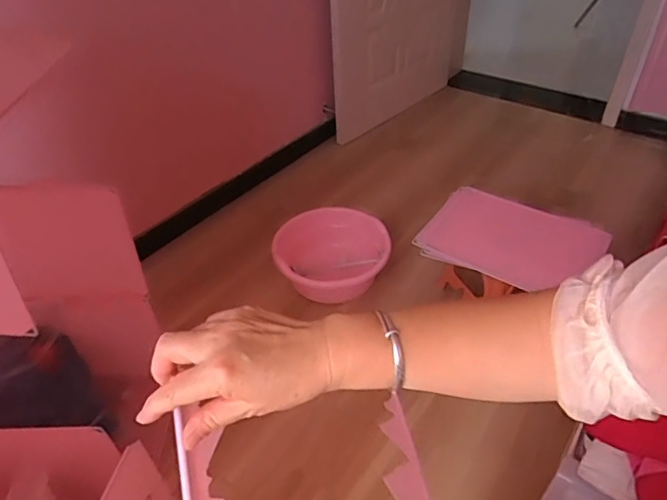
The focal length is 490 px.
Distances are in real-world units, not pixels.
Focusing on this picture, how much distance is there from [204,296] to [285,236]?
51.6cm

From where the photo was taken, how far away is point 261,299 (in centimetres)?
221.6

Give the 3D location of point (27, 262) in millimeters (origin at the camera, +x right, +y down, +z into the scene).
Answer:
(-738, 30, 1188)

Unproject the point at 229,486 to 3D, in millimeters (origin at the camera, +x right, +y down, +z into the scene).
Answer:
(-252, 575, 1194)

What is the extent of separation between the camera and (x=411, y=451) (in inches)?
23.12

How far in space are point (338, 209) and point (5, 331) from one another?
1.212 m

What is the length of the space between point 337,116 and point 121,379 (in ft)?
6.249

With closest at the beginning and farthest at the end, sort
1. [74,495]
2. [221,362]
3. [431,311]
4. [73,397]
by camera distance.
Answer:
[221,362] < [431,311] < [74,495] < [73,397]

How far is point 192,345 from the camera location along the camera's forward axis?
0.321 m

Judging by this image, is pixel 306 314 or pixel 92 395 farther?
pixel 306 314

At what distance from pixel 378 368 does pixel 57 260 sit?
3.723 ft

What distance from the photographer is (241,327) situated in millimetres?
326

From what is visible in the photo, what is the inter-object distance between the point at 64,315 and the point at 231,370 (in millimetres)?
1170

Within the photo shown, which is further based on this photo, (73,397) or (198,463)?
(73,397)

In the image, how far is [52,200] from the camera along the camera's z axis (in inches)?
43.77

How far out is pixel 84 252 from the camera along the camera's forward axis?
1.205m

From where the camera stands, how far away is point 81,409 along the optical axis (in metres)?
1.322

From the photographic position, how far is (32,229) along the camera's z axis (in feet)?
3.768

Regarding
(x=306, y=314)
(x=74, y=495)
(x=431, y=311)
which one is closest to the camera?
(x=431, y=311)

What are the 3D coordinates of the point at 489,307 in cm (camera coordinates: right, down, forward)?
(10.6, 3.9, 33.4)

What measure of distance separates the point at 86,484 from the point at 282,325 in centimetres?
96.2

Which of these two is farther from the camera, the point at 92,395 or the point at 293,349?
the point at 92,395

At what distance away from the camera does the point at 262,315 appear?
1.122 ft
